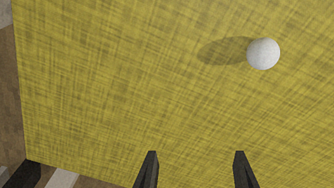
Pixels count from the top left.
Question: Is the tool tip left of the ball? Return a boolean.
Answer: True

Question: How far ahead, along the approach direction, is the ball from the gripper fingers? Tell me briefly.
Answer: Roughly 9.2 cm.

